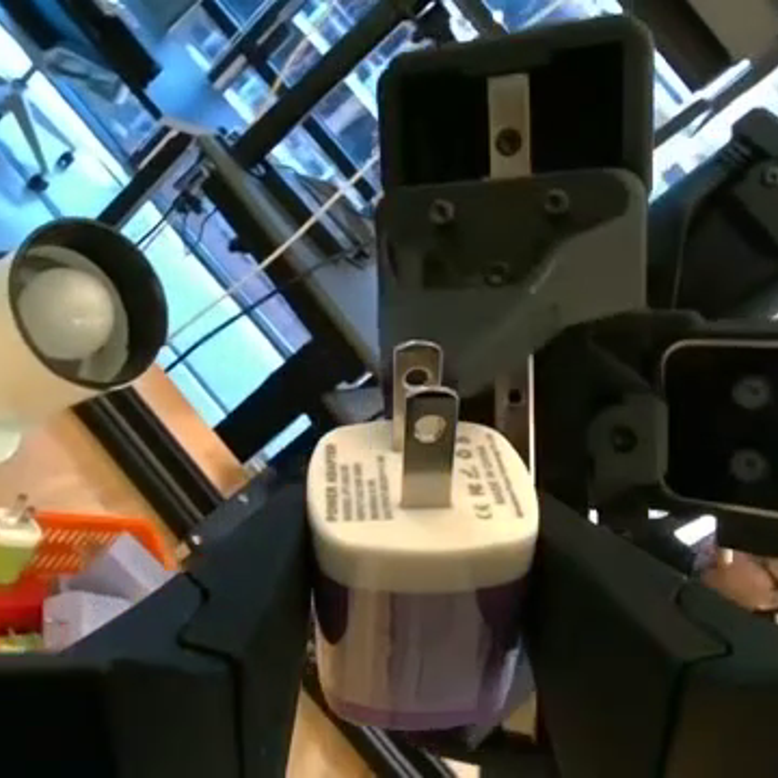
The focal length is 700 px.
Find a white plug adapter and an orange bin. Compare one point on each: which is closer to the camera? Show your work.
White plug adapter: at (420, 495), depth ≈ 8.7 cm
Orange bin: at (81, 532), depth ≈ 47.9 cm
Depths: 8.7 < 47.9
Closer: white plug adapter
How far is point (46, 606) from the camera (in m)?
0.412
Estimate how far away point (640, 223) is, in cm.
14.3
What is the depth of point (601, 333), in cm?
17.6
